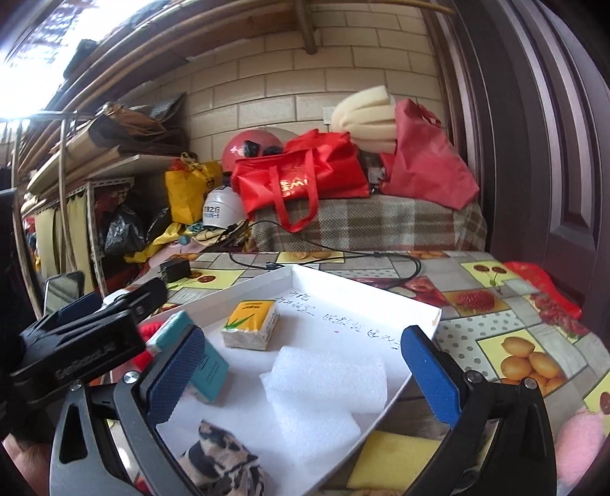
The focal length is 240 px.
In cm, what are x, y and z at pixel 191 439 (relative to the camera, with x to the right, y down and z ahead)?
(-8.9, 14.5, 13.1)

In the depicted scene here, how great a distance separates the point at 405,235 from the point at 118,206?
3.720 ft

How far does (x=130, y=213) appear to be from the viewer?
0.79 m

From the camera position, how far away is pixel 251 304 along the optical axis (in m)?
0.29

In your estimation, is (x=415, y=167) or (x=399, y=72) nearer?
(x=415, y=167)

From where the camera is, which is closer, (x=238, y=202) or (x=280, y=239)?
(x=280, y=239)

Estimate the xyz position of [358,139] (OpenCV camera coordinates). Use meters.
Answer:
(0.182, -0.389, 0.684)

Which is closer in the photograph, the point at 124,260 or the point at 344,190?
the point at 344,190

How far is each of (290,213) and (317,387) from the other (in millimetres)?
557

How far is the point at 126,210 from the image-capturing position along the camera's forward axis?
79.6 centimetres

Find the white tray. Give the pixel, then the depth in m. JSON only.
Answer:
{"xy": [419, 317], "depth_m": 0.242}

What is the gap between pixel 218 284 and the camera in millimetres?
439

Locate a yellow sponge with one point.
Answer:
[389, 462]

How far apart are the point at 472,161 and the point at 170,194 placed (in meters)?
1.11

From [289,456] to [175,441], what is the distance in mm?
94

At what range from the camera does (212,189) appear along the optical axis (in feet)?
2.84

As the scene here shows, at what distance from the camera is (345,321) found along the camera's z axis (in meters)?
0.29

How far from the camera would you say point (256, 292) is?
34.4cm

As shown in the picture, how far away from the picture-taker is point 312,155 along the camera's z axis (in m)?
0.61
